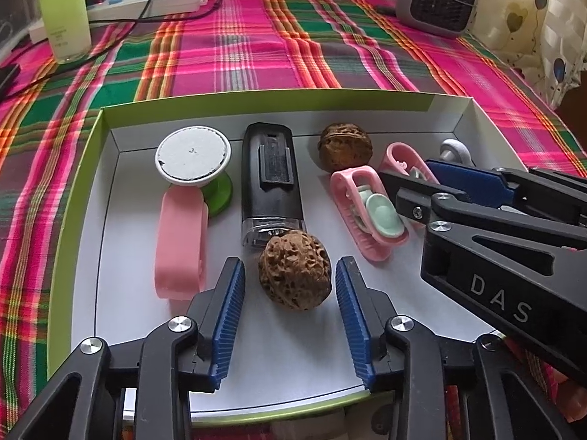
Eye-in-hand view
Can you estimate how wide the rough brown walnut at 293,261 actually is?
2.7 centimetres
